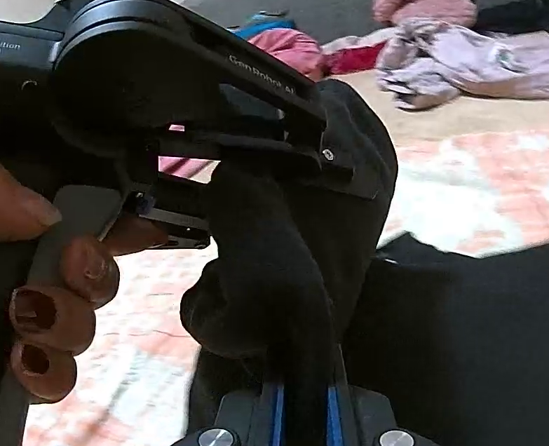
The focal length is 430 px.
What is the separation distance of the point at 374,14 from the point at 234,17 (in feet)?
2.427

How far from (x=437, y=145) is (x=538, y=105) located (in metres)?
0.245

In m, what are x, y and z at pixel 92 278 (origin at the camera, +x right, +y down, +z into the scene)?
(-0.048, 0.014, 0.107)

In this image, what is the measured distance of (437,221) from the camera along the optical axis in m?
0.393

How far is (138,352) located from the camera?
0.365 meters

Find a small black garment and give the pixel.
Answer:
(484, 350)

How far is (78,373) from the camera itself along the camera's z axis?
1.202ft

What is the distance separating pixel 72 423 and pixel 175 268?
241 mm

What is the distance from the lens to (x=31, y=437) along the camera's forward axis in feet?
0.975

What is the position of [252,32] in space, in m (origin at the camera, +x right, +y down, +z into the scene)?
(-0.112, -0.866, 1.824)

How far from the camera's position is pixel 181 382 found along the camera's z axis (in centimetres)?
31.0

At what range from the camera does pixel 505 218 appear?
1.165 feet

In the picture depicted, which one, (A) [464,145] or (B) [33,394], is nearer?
(B) [33,394]

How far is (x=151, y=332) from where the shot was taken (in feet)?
1.279

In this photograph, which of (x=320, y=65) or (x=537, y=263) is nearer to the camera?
(x=537, y=263)

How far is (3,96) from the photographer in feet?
0.279

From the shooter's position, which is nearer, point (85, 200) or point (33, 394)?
point (33, 394)

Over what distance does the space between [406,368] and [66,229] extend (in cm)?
19.7
